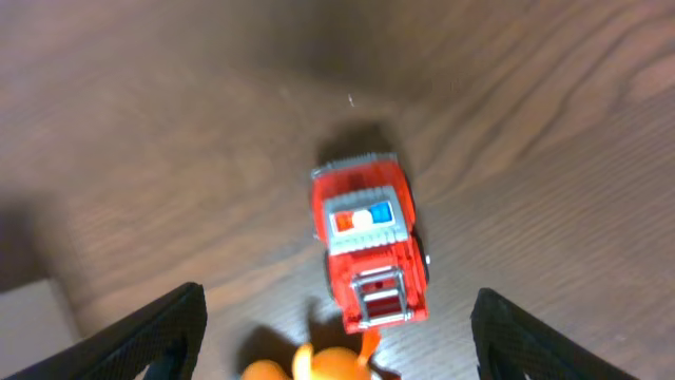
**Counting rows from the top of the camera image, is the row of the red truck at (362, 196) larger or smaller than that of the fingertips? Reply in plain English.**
The row number is smaller for the red truck at (362, 196).

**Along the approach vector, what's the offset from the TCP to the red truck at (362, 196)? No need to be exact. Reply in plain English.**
Approx. 0.08m.

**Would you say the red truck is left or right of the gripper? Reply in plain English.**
Right!

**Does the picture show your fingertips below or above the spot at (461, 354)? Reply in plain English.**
The fingertips appear above the spot at (461, 354) in the picture.

